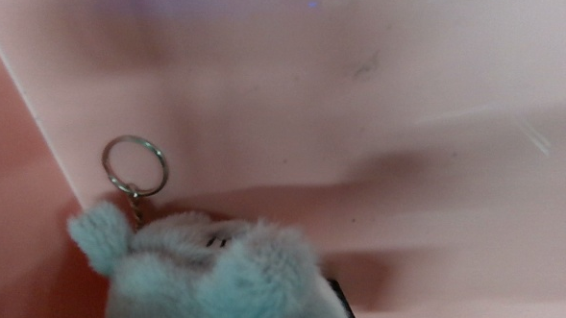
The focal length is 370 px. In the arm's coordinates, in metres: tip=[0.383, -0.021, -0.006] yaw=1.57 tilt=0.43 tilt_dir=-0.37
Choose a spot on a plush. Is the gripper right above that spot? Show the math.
Plush: pixel (218, 304)
Spot straight below the gripper: (236, 294)
Gap right in the picture ~ 0.007 m (as if seen from straight overhead; perspective puts the point's pixel left of the landing spot)
Gap up in the picture ~ 0.053 m (as if seen from straight overhead; perspective puts the point's pixel below the landing spot)
Picture right, in the arm's axes = (cos(yaw), sin(yaw)) = (cos(1.57), sin(1.57)) = (0.001, 1.000)
Picture up, in the arm's axes = (-sin(yaw), cos(yaw)) = (-1.000, 0.001)
Move = gap right * picture right + gap up * picture up = 0.007 * (0.001, 1.000) + 0.053 * (-1.000, 0.001) = (-0.053, 0.007) m
New position = tip + move = (0.383, -0.021) + (-0.053, 0.007) = (0.330, -0.014) m
Distance to move = sqrt((-0.053)**2 + 0.007**2) = 0.053 m
Lined up (within 0.02 m)? 0.053 >= 0.02, so no
